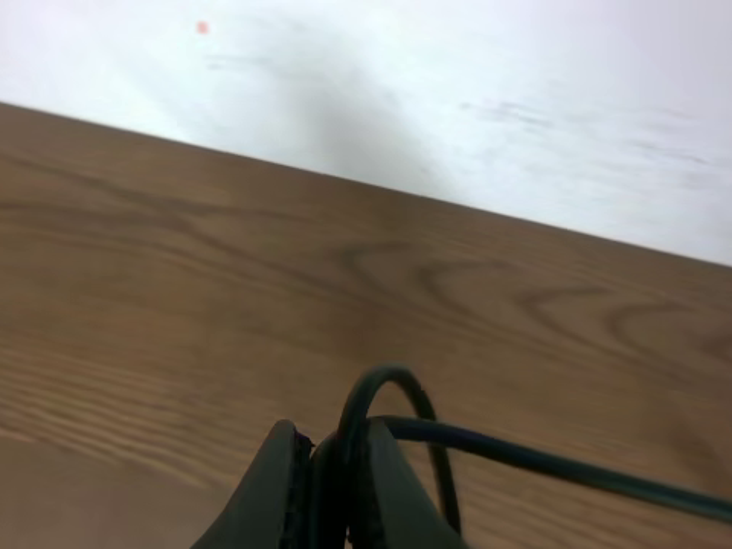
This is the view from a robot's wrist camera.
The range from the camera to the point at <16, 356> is 43.9 cm.
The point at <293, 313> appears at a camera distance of 49.7 cm.
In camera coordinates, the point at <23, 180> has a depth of 52.2 cm.
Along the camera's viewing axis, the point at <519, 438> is 47.2 cm out.
